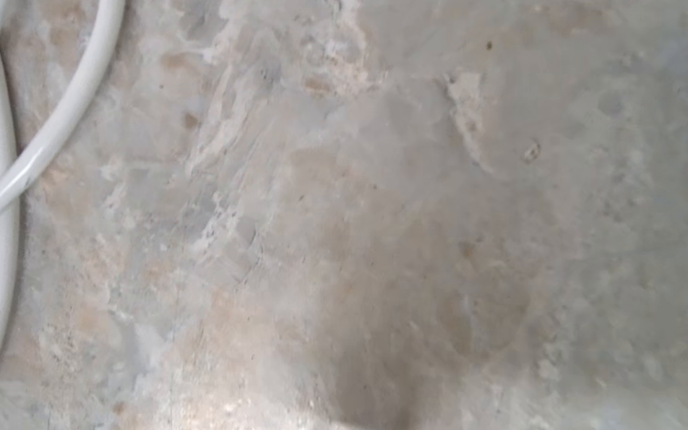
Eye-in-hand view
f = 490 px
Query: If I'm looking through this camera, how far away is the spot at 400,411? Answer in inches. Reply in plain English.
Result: The camera sees the spot at 400,411 at a depth of 5.5 inches.
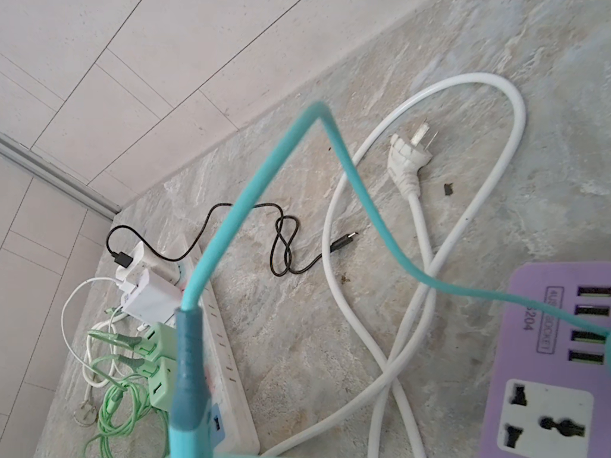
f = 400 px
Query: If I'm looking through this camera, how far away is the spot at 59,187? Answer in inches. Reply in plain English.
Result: The camera sees the spot at 59,187 at a depth of 31.3 inches.
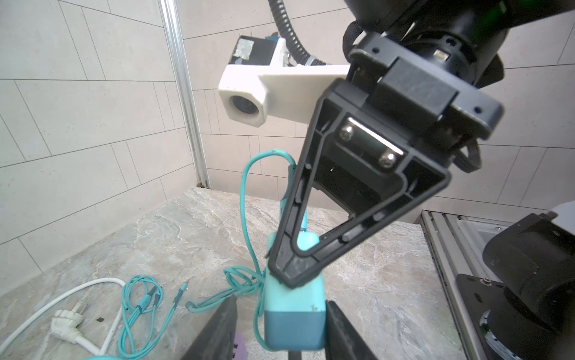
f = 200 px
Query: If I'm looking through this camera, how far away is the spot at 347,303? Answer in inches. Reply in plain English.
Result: The camera sees the spot at 347,303 at a depth of 12.4 inches.
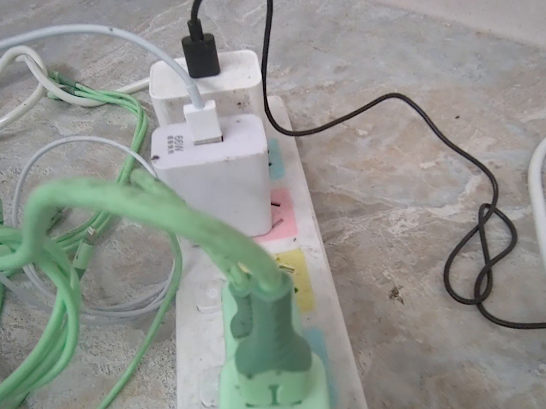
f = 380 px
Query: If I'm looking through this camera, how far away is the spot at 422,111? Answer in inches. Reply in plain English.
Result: The camera sees the spot at 422,111 at a depth of 11.9 inches.
